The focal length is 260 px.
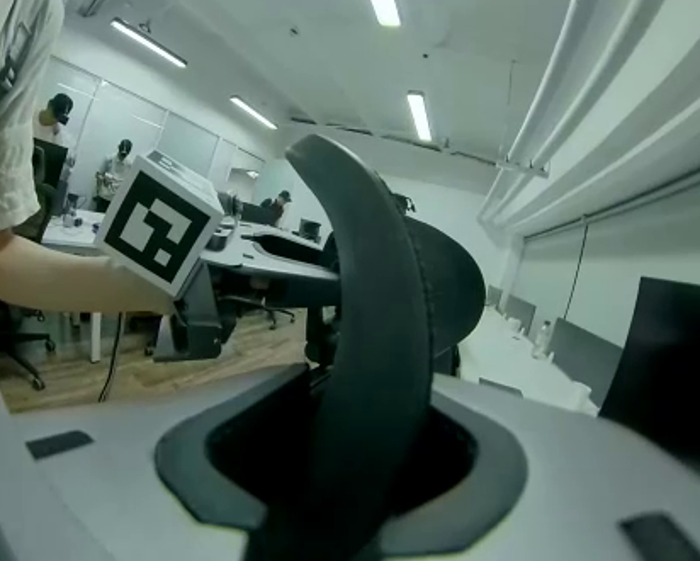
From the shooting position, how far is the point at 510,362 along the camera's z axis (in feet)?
3.671

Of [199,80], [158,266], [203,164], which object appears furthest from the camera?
[203,164]

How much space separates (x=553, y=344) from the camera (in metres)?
1.261

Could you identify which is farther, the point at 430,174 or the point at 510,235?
the point at 430,174

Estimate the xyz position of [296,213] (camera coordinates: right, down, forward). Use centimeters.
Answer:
(-111.5, -138.7, 510.6)

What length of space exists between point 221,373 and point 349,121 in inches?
199.37

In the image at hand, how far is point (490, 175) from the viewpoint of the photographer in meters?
4.006

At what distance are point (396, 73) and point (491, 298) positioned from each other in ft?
10.352

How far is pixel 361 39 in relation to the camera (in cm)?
219.3

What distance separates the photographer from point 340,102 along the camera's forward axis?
156.16 inches

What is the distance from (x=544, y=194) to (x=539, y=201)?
0.215 metres

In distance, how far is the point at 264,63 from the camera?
3.202 metres

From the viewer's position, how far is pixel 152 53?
2344 mm

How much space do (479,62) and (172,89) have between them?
14.815ft

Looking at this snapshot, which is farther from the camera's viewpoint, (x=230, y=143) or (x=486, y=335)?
(x=230, y=143)

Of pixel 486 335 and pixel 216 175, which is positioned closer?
pixel 486 335

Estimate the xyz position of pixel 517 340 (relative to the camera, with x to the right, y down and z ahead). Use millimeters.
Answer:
(1126, 431, 1571)

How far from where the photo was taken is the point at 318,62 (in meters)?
2.865

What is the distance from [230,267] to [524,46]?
2.884 meters

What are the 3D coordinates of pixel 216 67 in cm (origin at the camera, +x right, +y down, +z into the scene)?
(-240.0, -376.9, 329.6)

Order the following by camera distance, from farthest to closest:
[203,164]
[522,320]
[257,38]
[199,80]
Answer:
[203,164] > [199,80] > [257,38] > [522,320]

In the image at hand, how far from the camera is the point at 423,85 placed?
2717 mm

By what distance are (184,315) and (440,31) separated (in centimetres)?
301.7
